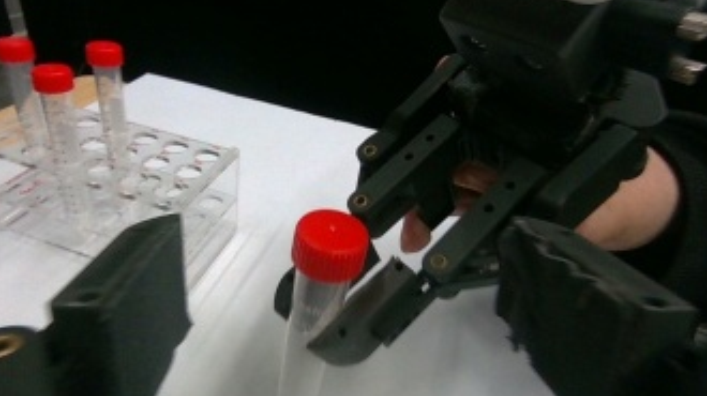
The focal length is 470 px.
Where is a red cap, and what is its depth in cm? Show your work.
Location: (333, 234)
Endpoints: (294, 246), (367, 246)
Size in pixels = 367 - 294 = 73 px
Physical size ≈ 2.0 cm
Depth = focal length × physical size / size in pixels = 470 × 2.0 / 73 = 12.9 cm
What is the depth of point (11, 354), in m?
0.064
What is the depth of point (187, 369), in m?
0.264
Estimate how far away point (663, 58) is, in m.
0.116
